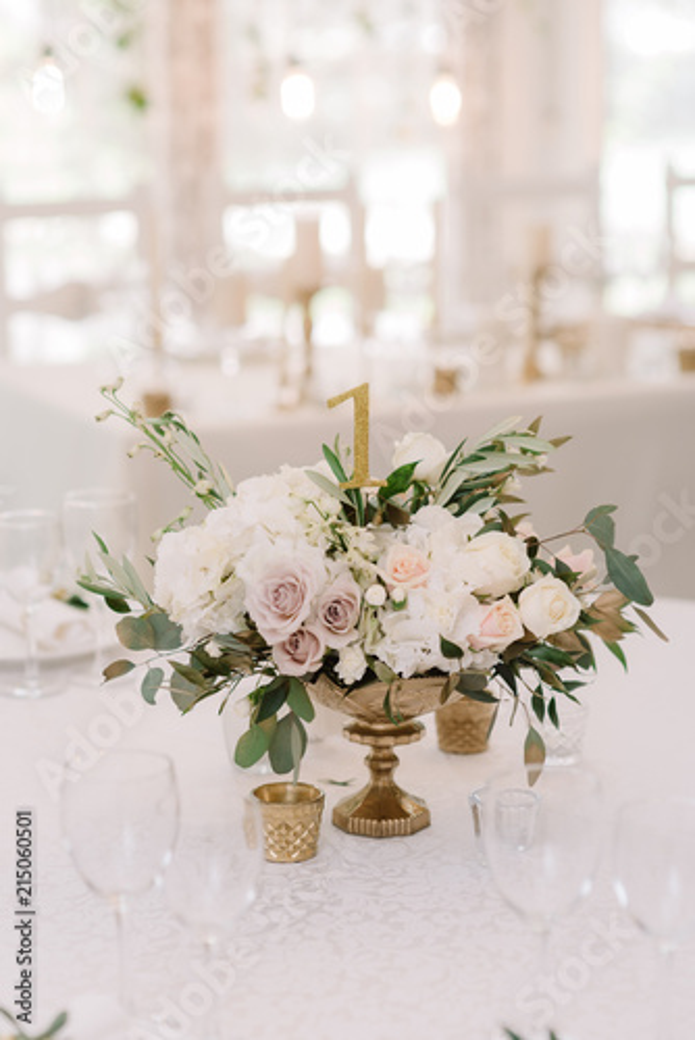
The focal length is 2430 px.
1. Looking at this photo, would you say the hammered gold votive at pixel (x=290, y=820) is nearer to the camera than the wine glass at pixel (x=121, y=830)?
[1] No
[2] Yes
[1]
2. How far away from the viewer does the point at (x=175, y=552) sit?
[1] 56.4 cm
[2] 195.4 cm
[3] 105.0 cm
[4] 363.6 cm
[2]
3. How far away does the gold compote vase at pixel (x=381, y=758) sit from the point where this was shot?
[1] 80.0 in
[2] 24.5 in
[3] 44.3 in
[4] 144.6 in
[1]
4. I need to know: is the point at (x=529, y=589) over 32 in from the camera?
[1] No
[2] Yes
[2]
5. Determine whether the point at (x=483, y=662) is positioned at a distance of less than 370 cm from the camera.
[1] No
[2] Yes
[2]
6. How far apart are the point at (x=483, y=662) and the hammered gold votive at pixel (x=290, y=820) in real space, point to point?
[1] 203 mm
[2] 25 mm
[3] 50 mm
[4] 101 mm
[1]
